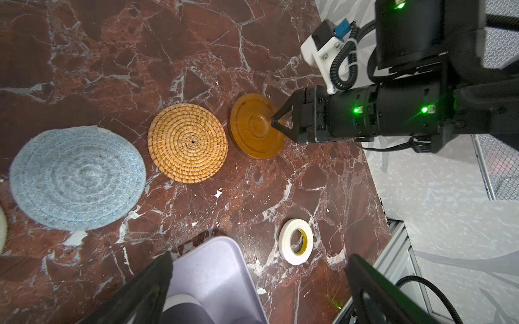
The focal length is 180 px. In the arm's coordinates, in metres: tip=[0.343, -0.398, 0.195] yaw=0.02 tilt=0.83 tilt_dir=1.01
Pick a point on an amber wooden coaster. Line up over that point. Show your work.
Amber wooden coaster: at (256, 138)
Where the gripper would land: (187, 226)
Offset right in the picture ≈ 0.101 m
Offset up in the picture ≈ 0.128 m
Picture right, in the arm's axes = (cos(yaw), sin(yaw)) = (cos(0.02), sin(0.02)) = (1.000, 0.020)
Picture up, in the arm's axes = (-sin(yaw), cos(yaw)) = (-0.020, 1.000)
Move = offset right × picture right + offset up × picture up = 0.101 × (1.000, 0.020) + 0.128 × (-0.020, 1.000) = (0.098, 0.130) m
New position = tip + move = (0.343, -0.398) + (0.098, 0.130) = (0.441, -0.268) m
Distance to move = √(0.098² + 0.130²) = 0.163 m
Already lined up (within 0.02 m)? 0.163 ≥ 0.02, so no
